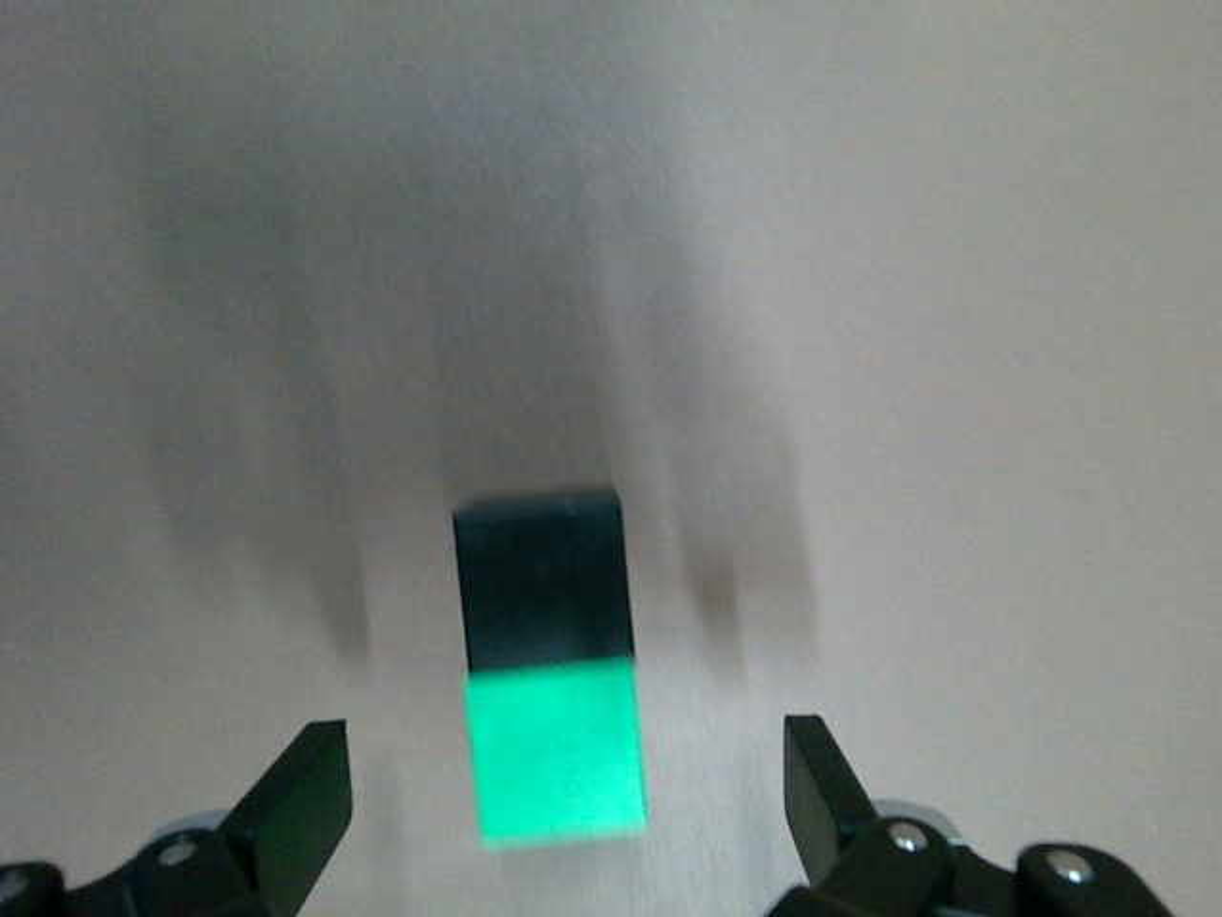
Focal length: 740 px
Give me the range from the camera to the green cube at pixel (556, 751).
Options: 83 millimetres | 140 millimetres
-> 140 millimetres
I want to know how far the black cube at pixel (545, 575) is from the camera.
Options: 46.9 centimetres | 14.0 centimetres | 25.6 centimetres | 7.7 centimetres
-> 14.0 centimetres
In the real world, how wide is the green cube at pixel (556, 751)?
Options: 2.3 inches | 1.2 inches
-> 1.2 inches
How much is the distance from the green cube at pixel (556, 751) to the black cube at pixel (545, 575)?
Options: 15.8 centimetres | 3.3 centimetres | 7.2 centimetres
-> 3.3 centimetres
